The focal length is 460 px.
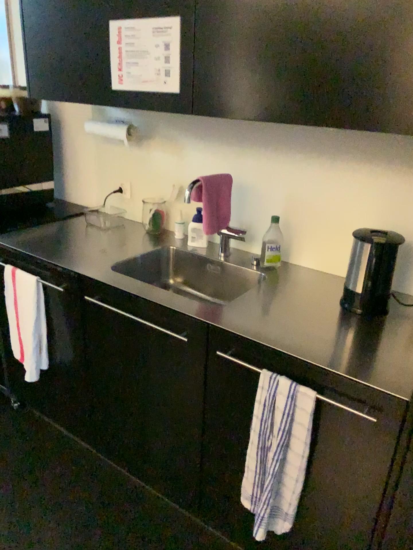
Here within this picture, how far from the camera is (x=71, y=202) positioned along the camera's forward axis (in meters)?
2.46

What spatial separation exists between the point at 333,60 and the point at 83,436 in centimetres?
168

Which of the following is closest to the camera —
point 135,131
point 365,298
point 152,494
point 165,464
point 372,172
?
point 365,298

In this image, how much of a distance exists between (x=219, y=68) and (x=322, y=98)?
0.33 m

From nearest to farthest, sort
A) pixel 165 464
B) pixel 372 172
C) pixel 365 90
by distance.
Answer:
pixel 365 90, pixel 372 172, pixel 165 464

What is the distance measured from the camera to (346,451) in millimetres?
1167

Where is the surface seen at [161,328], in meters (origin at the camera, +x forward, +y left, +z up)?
(1.43, 0.14, -0.19)

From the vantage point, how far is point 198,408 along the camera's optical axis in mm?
1448

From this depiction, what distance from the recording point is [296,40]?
1190 millimetres

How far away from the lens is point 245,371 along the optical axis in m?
1.27

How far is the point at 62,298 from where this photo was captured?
1736 millimetres

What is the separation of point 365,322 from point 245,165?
0.78m

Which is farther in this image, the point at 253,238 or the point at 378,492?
the point at 253,238

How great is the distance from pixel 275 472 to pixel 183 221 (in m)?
1.10

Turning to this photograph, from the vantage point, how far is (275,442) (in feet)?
3.98

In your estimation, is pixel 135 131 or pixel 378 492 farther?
pixel 135 131

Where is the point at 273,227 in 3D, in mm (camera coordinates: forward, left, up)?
(1787, -264, 162)

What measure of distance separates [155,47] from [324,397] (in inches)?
45.9

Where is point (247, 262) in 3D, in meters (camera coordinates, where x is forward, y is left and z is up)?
(1.82, -0.17, 0.03)

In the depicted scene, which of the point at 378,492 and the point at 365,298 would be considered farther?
the point at 365,298

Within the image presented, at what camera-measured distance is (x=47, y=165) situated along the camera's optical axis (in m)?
2.32

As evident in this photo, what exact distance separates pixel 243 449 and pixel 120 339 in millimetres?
541

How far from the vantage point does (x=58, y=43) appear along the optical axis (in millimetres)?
1695
